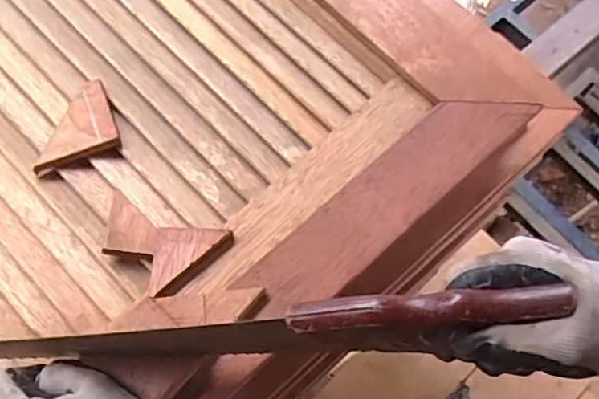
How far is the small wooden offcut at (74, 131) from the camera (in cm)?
51.6
